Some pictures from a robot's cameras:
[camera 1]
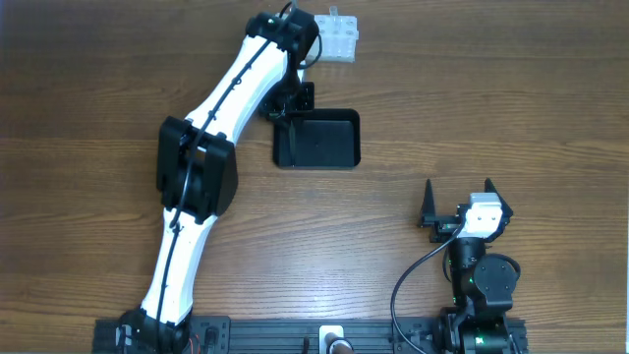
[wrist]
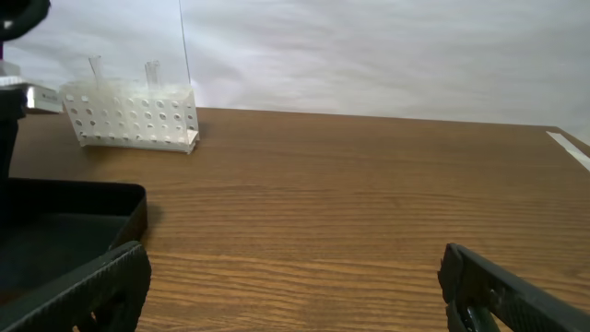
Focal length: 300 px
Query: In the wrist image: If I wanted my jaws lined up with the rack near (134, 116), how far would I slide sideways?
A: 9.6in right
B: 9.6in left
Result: B
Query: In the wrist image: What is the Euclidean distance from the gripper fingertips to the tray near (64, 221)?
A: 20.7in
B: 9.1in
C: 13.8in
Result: C
